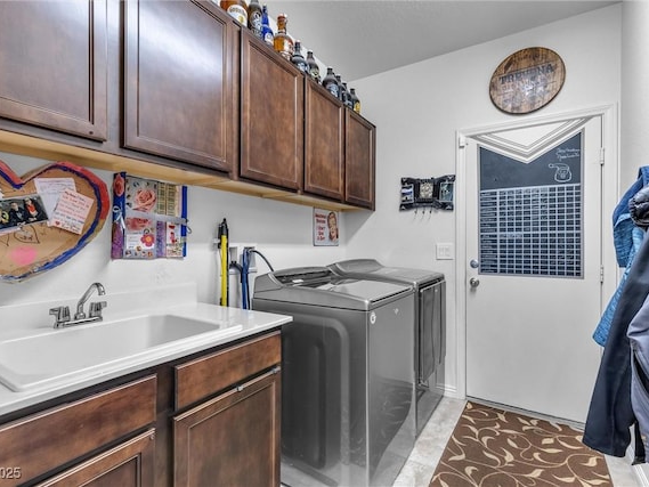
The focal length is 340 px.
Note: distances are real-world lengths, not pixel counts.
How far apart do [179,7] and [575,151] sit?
2508 millimetres

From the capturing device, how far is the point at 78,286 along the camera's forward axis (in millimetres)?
1340

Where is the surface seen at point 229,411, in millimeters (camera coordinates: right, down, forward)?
(-338, 598, 1208)

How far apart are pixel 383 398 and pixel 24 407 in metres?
1.41

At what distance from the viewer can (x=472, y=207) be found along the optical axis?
8.68 feet

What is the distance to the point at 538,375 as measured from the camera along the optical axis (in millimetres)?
2429

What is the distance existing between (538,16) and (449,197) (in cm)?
132

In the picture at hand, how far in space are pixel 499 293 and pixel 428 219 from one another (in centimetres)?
77

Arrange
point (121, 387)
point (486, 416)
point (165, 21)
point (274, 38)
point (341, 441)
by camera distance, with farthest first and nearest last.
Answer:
point (486, 416)
point (274, 38)
point (341, 441)
point (165, 21)
point (121, 387)

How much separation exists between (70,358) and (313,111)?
1.77 metres

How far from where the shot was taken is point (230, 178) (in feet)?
5.20

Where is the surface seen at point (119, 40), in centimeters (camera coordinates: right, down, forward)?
(-69, -68, 114)

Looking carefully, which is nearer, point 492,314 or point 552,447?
point 552,447

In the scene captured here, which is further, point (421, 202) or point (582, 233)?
point (421, 202)

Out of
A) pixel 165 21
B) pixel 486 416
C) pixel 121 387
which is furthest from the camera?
pixel 486 416

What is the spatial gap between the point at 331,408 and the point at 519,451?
1.27 m

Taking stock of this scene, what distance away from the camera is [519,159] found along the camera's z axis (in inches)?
98.1

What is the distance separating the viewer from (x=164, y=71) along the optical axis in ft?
4.18

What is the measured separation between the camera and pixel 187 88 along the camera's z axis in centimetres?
136

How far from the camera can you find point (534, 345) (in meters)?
2.44

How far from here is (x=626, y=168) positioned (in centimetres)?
204

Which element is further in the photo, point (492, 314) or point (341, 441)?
point (492, 314)

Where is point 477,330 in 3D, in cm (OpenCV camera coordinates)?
(118, 67, 262)
